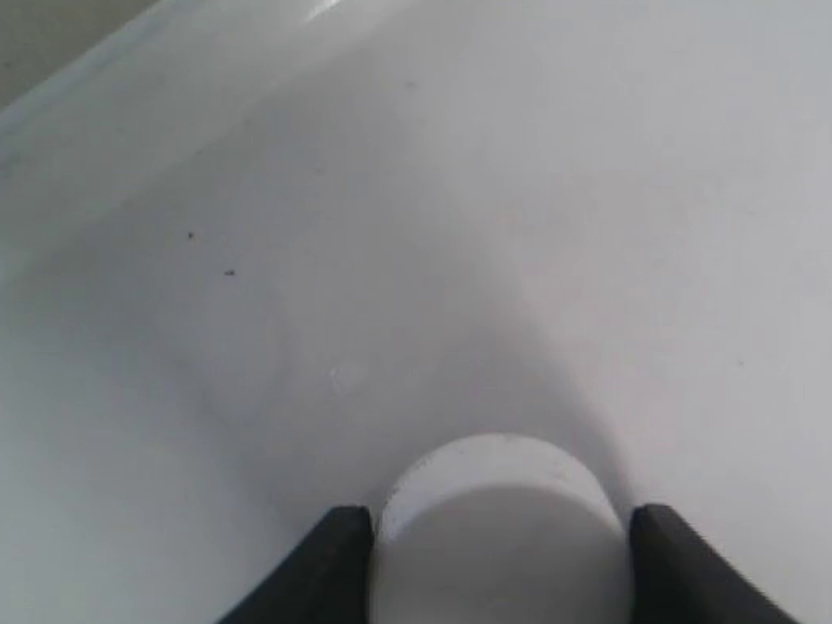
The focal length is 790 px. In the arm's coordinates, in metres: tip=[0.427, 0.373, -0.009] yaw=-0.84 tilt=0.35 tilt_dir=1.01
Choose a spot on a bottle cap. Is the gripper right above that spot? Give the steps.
Bottle cap: pixel (500, 594)
Going straight down, the gripper lands at: (504, 567)
Error right in the picture ~ 0.000 m
Error up in the picture ~ -0.001 m
Picture right, in the arm's axes = (cos(yaw), sin(yaw)) = (cos(-0.84), sin(-0.84)) = (0.667, -0.745)
Picture up, in the arm's axes = (-sin(yaw), cos(yaw)) = (0.745, 0.667)
Move = error right * picture right + error up * picture up = 0.000 * (0.667, -0.745) + (-0.001) * (0.745, 0.667) = (-0.001, -0.001) m
Goal = tip + move = (0.427, 0.373) + (-0.001, -0.001) = (0.426, 0.372) m
Length of the move = sqrt((-0.001)**2 + (-0.001)**2) = 0.001 m
Lined up (within 0.02 m)? 0.001 < 0.02, so yes
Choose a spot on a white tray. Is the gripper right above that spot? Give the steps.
White tray: pixel (704, 234)
Going straight down, the gripper lands at: (504, 567)
Error right in the picture ~ 0.032 m
Error up in the picture ~ 0.053 m
Picture right, in the arm's axes = (cos(yaw), sin(yaw)) = (cos(-0.84), sin(-0.84)) = (0.667, -0.745)
Picture up, in the arm's axes = (-sin(yaw), cos(yaw)) = (0.745, 0.667)
Move = error right * picture right + error up * picture up = 0.032 * (0.667, -0.745) + 0.053 * (0.745, 0.667) = (0.061, 0.012) m
Goal = tip + move = (0.427, 0.373) + (0.061, 0.012) = (0.488, 0.385) m
Length of the move = sqrt(0.061**2 + 0.012**2) = 0.062 m
Lined up (within 0.02 m)? 0.062 >= 0.02, so no
